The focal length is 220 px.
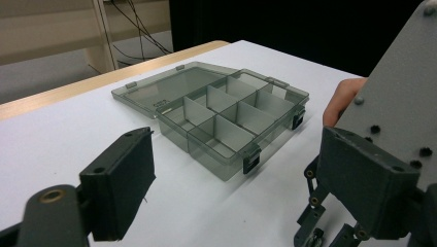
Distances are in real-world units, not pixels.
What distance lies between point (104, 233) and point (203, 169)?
0.203 metres

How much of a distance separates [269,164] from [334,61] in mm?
808

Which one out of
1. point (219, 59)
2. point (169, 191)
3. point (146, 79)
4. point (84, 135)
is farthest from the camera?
point (219, 59)

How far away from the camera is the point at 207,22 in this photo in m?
1.368

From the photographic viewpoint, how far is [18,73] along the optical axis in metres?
1.815

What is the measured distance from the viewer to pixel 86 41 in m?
1.455

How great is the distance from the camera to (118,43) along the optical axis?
223.6 centimetres

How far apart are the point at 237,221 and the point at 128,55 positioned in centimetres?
218.5

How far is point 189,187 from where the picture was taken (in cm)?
25.1

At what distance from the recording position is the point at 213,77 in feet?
1.528

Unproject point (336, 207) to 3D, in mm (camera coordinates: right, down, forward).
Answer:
(126, 90, 237)

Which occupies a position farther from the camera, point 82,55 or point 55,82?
point 82,55

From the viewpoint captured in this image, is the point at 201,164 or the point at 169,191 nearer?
the point at 169,191

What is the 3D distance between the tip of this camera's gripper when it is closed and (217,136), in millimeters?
192

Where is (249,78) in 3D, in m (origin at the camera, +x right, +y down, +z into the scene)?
(0.055, -0.079, 0.390)

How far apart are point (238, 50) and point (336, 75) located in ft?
0.830

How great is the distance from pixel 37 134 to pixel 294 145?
0.358m

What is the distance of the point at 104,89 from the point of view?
412 millimetres

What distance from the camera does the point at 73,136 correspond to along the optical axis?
308 mm

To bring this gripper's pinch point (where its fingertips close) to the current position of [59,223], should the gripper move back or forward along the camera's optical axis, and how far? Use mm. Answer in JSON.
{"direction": "back", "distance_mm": 63}

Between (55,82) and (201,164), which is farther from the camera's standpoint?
(55,82)

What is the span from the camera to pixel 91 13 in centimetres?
138.8

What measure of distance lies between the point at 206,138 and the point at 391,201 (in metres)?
0.243

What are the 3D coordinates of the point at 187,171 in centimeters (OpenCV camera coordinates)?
(-3.8, 5.7, 26.9)

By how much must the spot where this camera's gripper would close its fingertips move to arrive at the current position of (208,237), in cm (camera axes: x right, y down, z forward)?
(-1.9, 9.9, 9.4)

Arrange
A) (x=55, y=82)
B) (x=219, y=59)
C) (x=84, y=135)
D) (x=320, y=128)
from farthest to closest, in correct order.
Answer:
(x=55, y=82)
(x=219, y=59)
(x=320, y=128)
(x=84, y=135)

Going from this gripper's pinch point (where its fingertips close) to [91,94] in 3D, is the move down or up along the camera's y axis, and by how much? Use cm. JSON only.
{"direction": "up", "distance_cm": 6.0}
